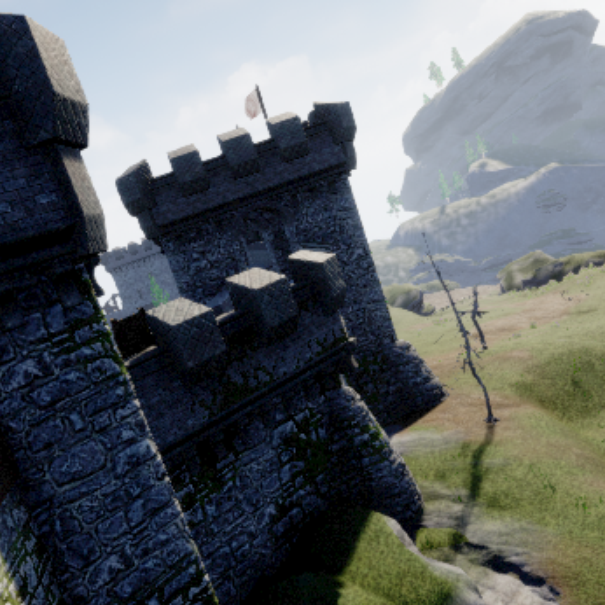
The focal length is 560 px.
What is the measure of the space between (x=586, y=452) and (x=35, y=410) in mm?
20629

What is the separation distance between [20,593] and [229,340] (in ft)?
33.5

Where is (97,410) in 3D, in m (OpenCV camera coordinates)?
(-3.58, 1.87, 9.31)

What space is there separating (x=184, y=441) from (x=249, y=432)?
2.47m

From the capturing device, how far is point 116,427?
9499 millimetres

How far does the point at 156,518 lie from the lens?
981 cm

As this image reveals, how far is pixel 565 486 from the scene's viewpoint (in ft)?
64.5

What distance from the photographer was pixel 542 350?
3122 cm

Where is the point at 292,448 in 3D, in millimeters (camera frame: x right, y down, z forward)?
(-392, 4931, 18623)

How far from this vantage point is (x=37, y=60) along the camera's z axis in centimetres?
829

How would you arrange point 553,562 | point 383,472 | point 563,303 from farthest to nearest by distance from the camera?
point 563,303
point 383,472
point 553,562

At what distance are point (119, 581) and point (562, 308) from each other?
48.7 meters

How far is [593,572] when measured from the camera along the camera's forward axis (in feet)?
52.4

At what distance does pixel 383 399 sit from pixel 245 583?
45.5 feet

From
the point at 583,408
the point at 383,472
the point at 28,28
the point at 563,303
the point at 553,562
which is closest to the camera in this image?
the point at 28,28

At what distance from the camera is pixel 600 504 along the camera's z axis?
1844 cm

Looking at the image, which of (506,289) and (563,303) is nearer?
(563,303)

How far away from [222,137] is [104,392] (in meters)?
19.7

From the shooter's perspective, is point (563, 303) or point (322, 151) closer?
point (322, 151)

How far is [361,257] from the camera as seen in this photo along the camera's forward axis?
2916 centimetres

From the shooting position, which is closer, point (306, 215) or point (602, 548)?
point (602, 548)

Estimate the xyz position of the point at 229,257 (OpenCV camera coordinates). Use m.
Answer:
(-3.71, -2.16, 27.65)

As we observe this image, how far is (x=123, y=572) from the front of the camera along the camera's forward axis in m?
9.30
